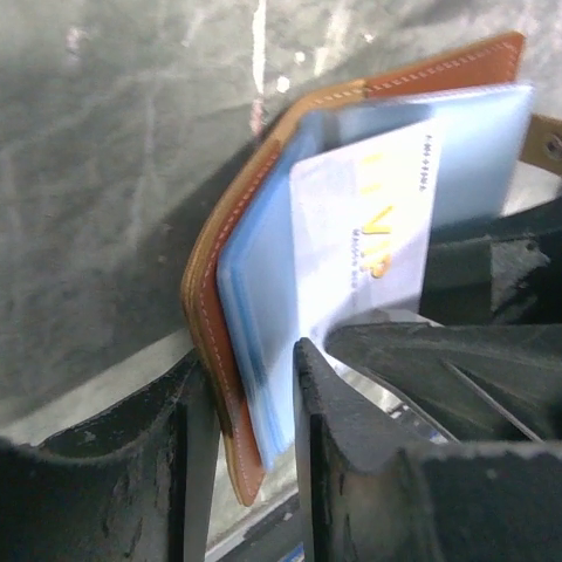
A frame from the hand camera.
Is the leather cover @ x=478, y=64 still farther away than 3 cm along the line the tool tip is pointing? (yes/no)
Yes.
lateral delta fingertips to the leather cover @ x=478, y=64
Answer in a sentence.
The side-to-side move that centers the gripper on the leather cover @ x=478, y=64 is 71 mm to the right.
